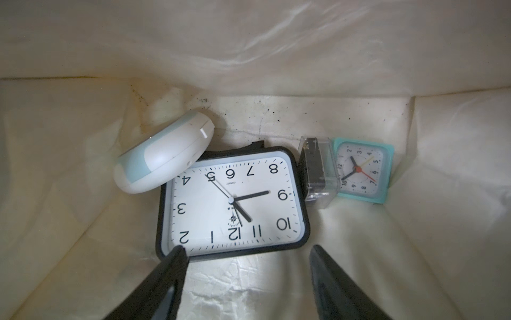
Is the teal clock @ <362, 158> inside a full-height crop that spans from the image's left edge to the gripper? no
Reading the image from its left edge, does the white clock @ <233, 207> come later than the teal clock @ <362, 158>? no
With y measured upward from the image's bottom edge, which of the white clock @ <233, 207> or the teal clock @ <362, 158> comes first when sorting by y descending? the teal clock
